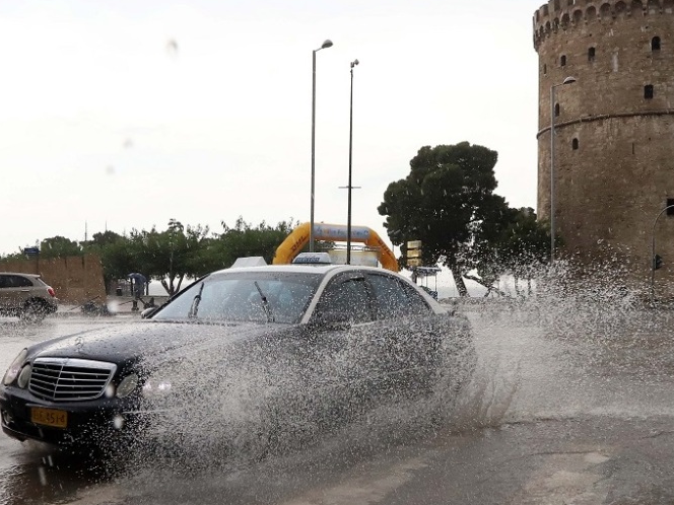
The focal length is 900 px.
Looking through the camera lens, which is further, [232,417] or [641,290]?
[641,290]

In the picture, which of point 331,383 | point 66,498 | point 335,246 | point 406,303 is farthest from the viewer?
point 335,246

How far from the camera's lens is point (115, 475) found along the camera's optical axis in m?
5.95

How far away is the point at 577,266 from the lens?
54.1m

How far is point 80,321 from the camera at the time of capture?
25.9m

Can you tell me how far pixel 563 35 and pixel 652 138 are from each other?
8.60 meters

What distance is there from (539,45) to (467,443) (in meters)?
52.4

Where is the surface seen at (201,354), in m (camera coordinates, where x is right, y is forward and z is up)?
(-0.88, 6.07, -0.67)

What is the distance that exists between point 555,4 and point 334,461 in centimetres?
5190

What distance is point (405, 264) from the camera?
6053 centimetres

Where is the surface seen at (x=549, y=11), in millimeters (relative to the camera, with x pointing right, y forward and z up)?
(13056, 54126, 14865)

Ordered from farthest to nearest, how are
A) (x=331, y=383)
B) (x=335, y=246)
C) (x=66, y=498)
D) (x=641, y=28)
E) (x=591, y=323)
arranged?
(x=641, y=28) > (x=335, y=246) > (x=591, y=323) > (x=331, y=383) > (x=66, y=498)

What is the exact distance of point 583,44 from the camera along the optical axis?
5189cm

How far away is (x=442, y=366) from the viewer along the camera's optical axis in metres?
7.91

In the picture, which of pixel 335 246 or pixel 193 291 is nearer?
pixel 193 291

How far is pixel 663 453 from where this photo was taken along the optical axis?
6555mm

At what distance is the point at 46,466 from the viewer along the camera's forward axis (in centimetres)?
638

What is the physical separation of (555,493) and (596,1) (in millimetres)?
50318

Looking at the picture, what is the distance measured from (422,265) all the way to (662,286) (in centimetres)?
1773

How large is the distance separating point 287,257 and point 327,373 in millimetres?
29501

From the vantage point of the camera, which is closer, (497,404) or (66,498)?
(66,498)

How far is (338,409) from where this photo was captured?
262 inches

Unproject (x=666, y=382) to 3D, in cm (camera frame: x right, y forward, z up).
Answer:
(411, 1094, -164)
